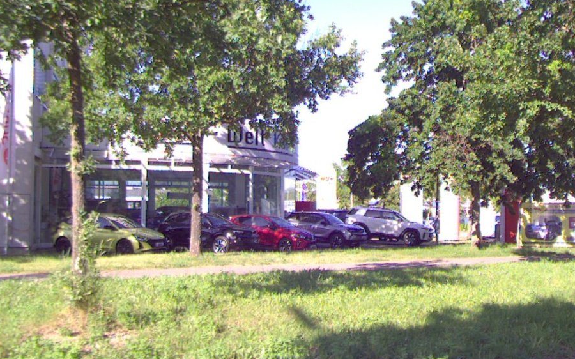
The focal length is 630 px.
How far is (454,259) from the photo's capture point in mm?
18918

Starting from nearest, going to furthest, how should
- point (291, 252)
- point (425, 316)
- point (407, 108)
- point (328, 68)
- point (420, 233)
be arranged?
point (425, 316) < point (328, 68) < point (291, 252) < point (407, 108) < point (420, 233)

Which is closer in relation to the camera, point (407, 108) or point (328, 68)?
point (328, 68)

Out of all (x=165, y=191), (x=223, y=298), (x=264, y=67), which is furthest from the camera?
(x=165, y=191)

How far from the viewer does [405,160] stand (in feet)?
75.1

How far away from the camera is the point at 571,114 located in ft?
50.6

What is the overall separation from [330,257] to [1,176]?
1068 centimetres

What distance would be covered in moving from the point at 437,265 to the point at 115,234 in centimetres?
1123

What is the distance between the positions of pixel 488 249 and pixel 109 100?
535 inches

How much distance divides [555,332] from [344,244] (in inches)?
689

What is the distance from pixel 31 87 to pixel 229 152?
8399 mm

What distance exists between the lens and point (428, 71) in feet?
84.5

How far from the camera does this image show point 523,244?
23.9m

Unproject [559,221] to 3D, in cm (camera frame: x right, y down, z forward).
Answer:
(1131, 169, 2547)

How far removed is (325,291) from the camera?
1064 cm

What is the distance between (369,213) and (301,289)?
71.5ft

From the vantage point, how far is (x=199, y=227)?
63.7 ft

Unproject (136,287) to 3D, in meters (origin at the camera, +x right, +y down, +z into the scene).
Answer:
(-2.59, 1.79, 11.00)

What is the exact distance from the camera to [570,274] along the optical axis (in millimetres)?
13581

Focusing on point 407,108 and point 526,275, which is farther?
point 407,108

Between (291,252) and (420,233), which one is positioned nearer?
(291,252)

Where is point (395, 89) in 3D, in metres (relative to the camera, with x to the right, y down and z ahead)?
(3.68, -2.91, 21.14)

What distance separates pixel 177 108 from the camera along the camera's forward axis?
1662 cm
